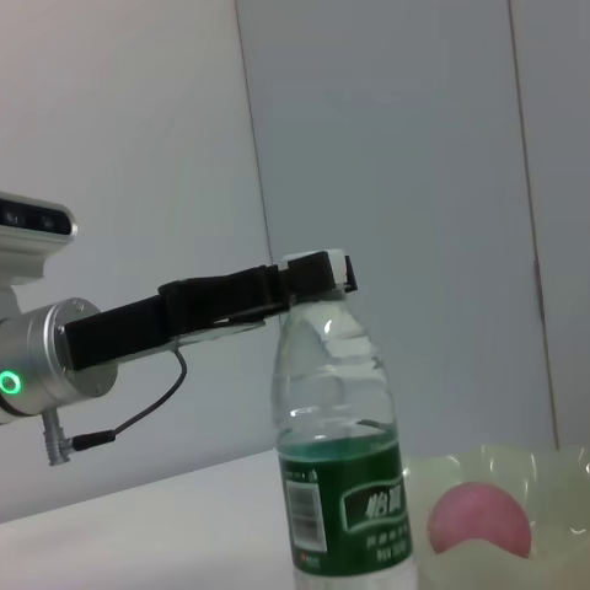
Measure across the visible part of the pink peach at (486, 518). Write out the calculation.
Actual size: about 6.5 cm
Endpoints: (429, 516), (528, 521)
Size in pixels = sqrt((528 - 429)^2 + (521 - 516)^2) = 99 px
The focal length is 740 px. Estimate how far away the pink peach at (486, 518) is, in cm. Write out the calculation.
Distance from the camera = focal length * actual size / size in pixels = 740 * 6.5 / 99 = 48.6 cm
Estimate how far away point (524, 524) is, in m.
0.50
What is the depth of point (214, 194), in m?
0.92
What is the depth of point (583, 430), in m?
0.60
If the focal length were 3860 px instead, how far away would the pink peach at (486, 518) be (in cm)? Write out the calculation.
Distance from the camera = focal length * actual size / size in pixels = 3860 * 6.5 / 99 = 253.4 cm
